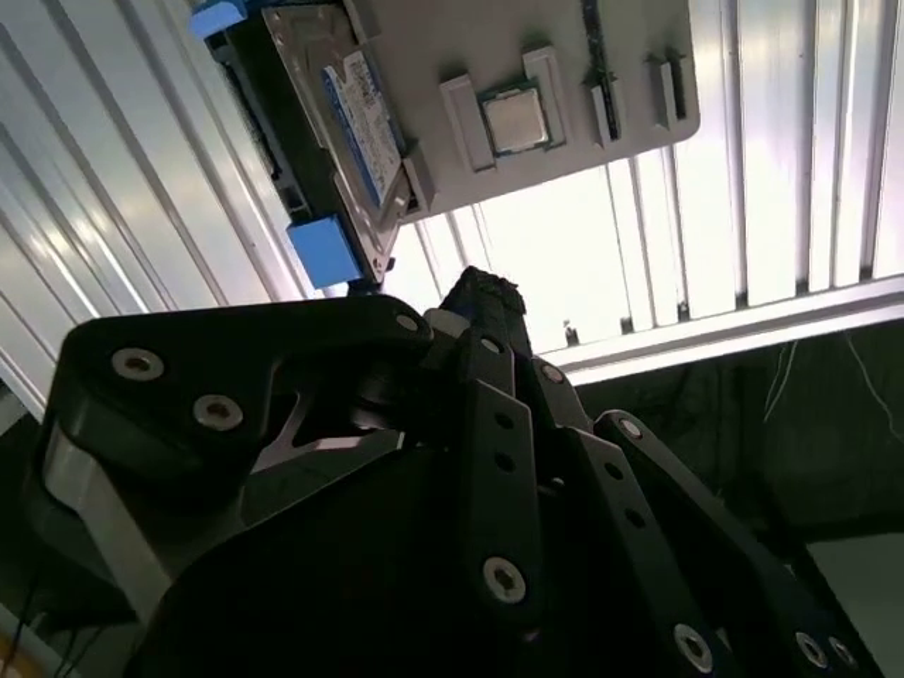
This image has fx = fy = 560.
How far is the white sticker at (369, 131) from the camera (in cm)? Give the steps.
Real size ≈ 5.6 cm
Opposite edges: (343, 66), (391, 184)
Apparent size = sqrt((391 - 343)^2 + (184 - 66)^2) = 127 px
Distance from the camera = focal length * real size / apparent size = 560 * 5.6 / 127 = 24.7 cm
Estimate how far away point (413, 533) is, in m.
0.073
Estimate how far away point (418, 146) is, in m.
0.336
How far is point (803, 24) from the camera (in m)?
0.302
